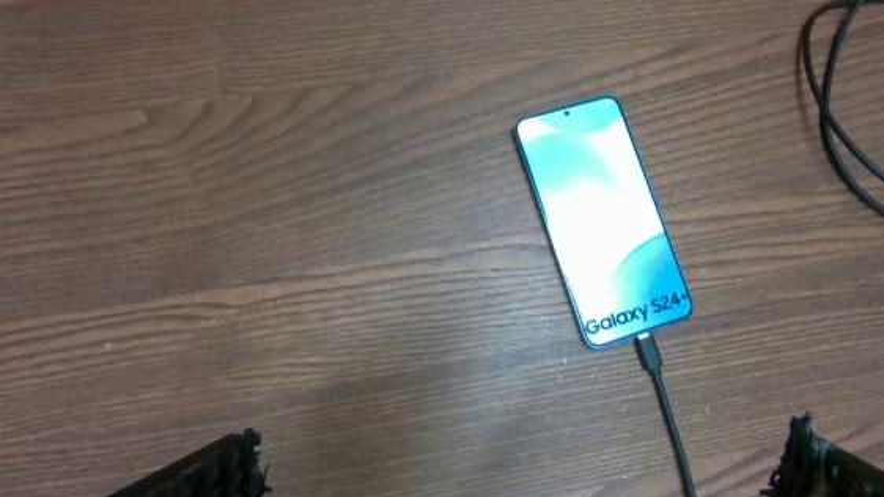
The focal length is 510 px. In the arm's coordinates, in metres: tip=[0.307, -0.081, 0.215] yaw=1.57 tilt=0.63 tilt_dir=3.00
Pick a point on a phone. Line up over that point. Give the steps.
Phone: pixel (609, 238)
Where the gripper would land: (464, 399)
Offset right in the image: about 0.091 m
Offset up in the image: about 0.102 m
Image right, in the arm's axes = (cos(yaw), sin(yaw)) = (cos(1.57), sin(1.57)) = (0.001, 1.000)
Image up, in the arm's axes = (-sin(yaw), cos(yaw)) = (-1.000, 0.001)
Move = offset right * image right + offset up * image up = 0.091 * (0.001, 1.000) + 0.102 * (-1.000, 0.001) = (-0.102, 0.091) m
New position = tip + move = (0.307, -0.081) + (-0.102, 0.091) = (0.205, 0.010) m
Distance to move = sqrt((-0.102)^2 + 0.091^2) = 0.137 m
Lined up to begin with (within 0.02 m)? 0.137 >= 0.02, so no
